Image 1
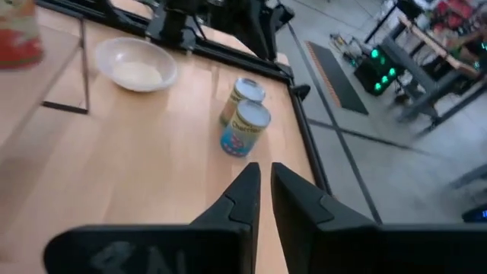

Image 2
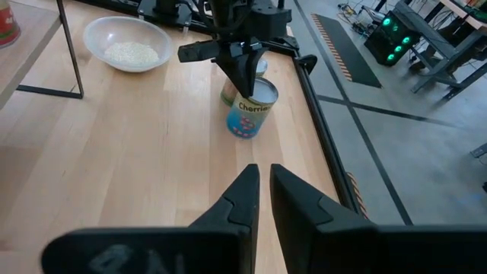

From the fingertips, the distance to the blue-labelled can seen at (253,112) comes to 32.7 cm.
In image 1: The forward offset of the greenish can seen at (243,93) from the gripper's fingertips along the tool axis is 38.7 cm.
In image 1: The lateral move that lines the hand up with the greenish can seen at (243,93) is 1.1 cm to the left.
